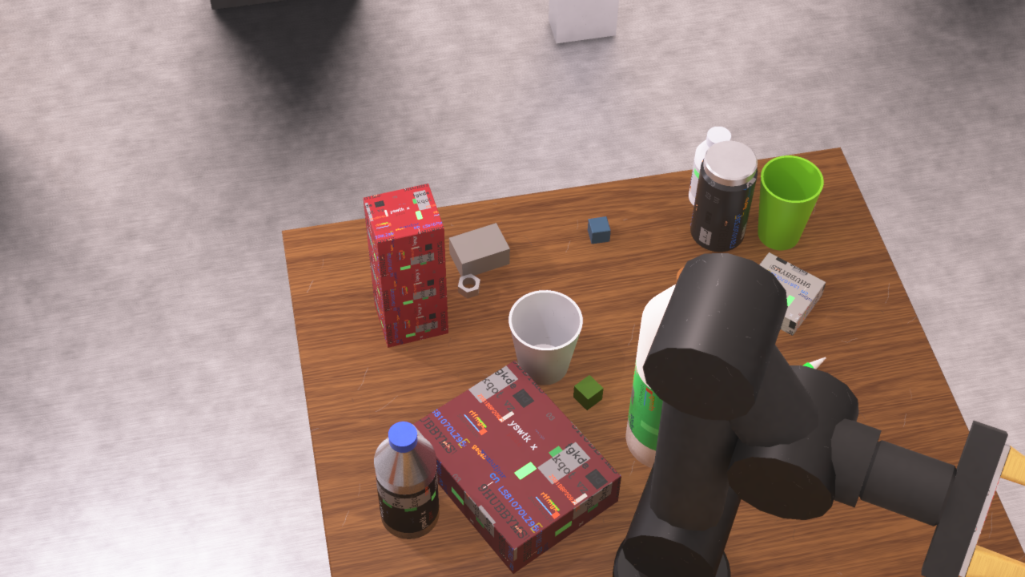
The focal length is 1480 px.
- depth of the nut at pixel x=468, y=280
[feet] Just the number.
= 6.1
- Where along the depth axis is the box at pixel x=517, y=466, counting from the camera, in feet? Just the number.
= 5.4
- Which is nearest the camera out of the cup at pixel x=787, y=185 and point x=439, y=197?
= cup at pixel x=787, y=185
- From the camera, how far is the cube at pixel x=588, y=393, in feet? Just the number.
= 5.7
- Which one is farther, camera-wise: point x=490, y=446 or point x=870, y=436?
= point x=490, y=446
